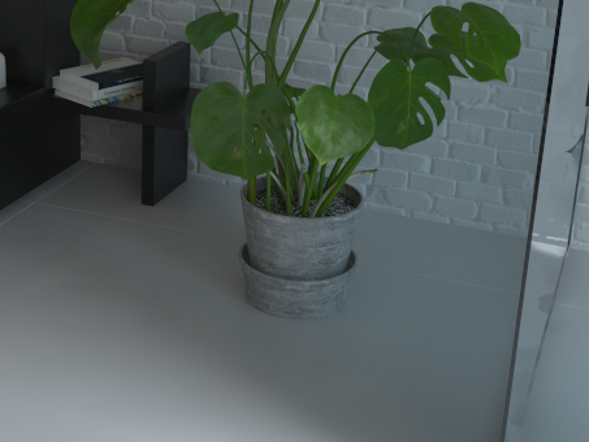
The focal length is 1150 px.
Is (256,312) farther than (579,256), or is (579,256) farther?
(256,312)

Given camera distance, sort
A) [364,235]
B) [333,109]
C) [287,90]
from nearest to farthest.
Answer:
[333,109], [287,90], [364,235]

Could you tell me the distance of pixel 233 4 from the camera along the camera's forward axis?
3.42 meters

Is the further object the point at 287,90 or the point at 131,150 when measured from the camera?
the point at 131,150

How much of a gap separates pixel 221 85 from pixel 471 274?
1042 mm

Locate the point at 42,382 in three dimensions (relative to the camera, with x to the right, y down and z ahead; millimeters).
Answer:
(-542, 346, 2513)

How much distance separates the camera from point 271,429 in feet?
7.85

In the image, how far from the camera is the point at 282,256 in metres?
2.77

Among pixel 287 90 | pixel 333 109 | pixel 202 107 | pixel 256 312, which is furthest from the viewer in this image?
pixel 287 90

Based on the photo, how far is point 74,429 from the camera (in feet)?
7.73

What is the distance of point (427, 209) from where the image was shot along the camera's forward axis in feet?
11.4

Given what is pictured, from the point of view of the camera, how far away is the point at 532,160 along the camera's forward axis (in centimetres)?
330

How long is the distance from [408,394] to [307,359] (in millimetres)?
257

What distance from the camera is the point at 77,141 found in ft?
11.9

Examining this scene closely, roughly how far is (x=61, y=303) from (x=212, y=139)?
0.67m

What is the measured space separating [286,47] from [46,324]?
1159 mm

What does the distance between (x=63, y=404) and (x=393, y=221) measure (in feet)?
4.37

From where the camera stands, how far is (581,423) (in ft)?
6.52

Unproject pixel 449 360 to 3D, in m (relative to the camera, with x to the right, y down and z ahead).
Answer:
(0.36, 0.32, 2.69)

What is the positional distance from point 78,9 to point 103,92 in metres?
0.78

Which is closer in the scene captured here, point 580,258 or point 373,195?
point 580,258

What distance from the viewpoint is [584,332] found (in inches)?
75.8

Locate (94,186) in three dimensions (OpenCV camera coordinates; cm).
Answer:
(-62, -11, 357)
